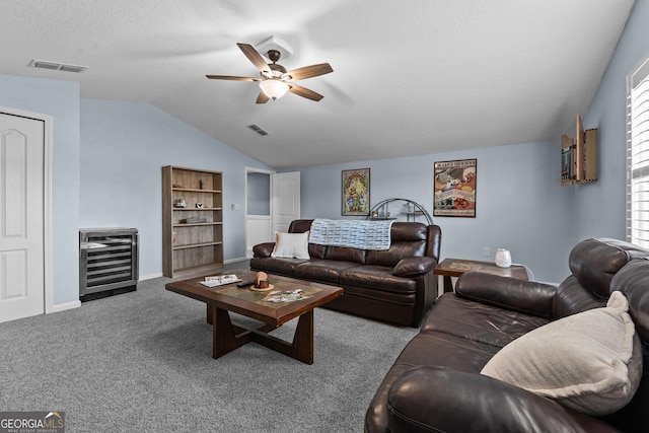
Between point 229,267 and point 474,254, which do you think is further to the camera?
point 229,267

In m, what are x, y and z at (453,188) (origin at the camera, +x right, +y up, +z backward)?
(2.13, 0.47, -4.78)

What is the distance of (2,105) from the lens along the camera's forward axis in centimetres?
282

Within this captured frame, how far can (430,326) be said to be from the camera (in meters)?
1.64

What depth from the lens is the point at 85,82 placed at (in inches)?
135

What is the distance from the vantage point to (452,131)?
418cm

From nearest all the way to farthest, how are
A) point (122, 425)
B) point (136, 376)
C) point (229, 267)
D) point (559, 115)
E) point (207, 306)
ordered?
point (122, 425)
point (136, 376)
point (207, 306)
point (559, 115)
point (229, 267)

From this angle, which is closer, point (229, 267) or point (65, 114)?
point (65, 114)

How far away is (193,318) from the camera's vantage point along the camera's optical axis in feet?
9.53

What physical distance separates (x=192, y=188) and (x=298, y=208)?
7.22 ft

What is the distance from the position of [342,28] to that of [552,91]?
7.78 feet

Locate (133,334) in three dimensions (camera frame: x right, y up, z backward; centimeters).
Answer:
(-169, -104, -256)

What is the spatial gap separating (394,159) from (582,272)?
4015 mm

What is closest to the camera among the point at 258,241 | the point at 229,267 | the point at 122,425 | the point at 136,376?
the point at 122,425

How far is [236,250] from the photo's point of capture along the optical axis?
612 cm

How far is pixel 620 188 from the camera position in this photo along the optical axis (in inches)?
84.2

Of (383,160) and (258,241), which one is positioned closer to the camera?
(383,160)

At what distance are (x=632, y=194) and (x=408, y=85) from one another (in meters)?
2.23

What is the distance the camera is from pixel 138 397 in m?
1.70

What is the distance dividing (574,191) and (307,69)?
3.85m

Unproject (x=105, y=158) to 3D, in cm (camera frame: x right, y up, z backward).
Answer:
(-314, 83, -418)

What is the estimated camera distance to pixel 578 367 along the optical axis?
2.35ft

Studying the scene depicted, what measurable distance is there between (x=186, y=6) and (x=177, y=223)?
11.6ft
